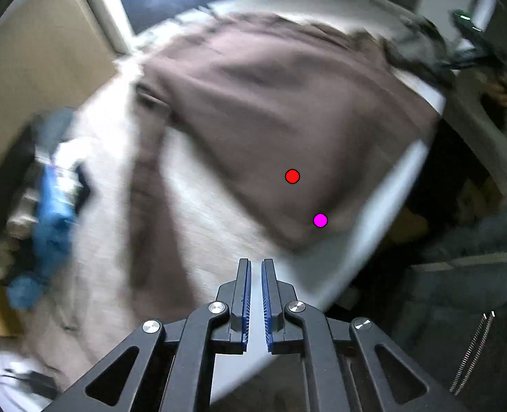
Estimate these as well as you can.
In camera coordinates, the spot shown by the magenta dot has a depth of 23 centimetres.
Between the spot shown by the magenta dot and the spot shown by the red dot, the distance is 6 centimetres.
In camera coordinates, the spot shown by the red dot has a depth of 24 centimetres.
